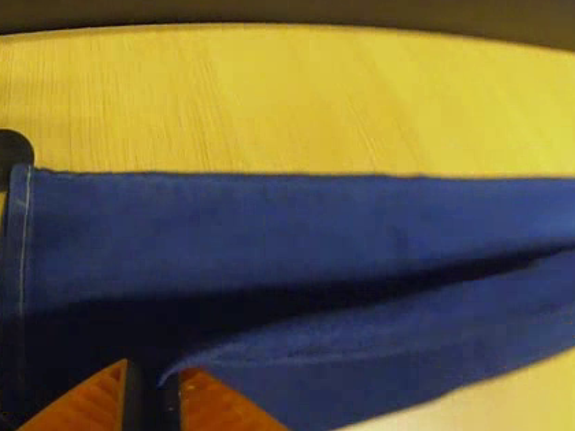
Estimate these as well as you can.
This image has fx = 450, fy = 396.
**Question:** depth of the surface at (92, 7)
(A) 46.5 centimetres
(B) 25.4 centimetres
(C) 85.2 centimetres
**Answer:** (B) 25.4 centimetres

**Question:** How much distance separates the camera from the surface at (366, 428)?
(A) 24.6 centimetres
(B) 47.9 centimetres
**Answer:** (A) 24.6 centimetres

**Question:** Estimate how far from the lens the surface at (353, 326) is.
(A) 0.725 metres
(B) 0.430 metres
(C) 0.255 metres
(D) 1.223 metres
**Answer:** (C) 0.255 metres

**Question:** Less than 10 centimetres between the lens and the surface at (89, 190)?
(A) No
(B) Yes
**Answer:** (A) No

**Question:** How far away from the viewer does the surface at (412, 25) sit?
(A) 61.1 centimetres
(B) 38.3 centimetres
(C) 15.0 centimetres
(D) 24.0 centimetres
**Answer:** (B) 38.3 centimetres

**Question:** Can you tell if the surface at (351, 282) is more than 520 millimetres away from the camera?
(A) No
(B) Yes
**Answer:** (A) No

